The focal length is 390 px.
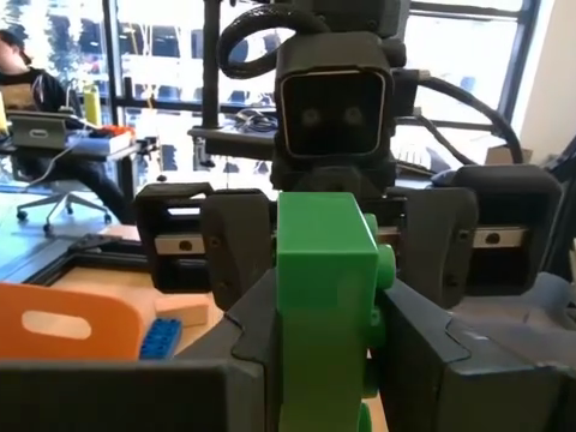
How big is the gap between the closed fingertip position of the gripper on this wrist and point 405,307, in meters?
0.03

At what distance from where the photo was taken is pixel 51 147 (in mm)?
1671

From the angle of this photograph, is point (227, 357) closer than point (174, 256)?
Yes

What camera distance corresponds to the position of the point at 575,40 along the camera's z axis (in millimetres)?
2499

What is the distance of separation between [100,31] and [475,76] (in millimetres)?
2877

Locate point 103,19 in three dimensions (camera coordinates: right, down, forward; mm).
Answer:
(-1363, -1451, 2872)

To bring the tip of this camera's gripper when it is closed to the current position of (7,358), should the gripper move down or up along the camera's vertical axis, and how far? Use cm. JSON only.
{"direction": "down", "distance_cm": 9.8}

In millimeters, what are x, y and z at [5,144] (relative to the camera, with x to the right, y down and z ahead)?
(-1232, -311, 1691)

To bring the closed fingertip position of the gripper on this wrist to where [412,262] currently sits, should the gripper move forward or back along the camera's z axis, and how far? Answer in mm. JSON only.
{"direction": "forward", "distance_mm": 48}

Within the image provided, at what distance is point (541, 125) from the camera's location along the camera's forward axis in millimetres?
2664

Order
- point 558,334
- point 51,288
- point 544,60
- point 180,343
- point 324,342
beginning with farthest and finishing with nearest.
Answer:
1. point 544,60
2. point 180,343
3. point 558,334
4. point 51,288
5. point 324,342

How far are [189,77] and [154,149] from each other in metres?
1.08

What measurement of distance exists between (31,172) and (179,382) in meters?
2.17

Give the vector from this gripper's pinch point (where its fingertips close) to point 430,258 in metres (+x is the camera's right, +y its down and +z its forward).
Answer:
(0.046, -0.003, 0.048)

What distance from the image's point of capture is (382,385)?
8.7cm

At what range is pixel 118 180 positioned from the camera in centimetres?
203.2

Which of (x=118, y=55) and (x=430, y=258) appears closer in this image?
(x=430, y=258)

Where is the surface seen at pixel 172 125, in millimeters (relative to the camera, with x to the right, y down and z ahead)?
(-923, -722, 3105)

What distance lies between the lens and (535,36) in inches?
105.19

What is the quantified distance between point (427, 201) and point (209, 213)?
87mm

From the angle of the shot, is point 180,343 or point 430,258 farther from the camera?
point 180,343

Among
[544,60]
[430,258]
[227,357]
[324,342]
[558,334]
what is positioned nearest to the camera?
[227,357]

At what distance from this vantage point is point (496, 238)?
0.17 m

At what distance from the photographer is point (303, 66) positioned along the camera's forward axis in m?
0.16

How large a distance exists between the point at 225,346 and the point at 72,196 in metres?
3.29

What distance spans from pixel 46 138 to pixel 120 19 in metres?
1.69

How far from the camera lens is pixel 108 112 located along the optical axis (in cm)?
307.0
